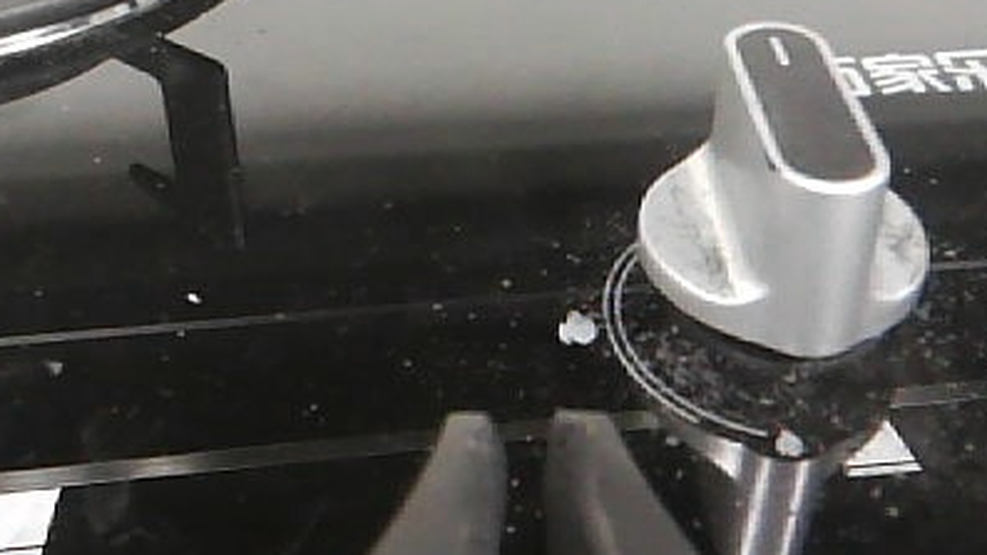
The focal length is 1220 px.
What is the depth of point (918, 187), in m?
0.217
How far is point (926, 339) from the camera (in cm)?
18.4
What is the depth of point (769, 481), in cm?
16.0
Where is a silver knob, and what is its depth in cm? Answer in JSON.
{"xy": [781, 205], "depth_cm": 15.8}
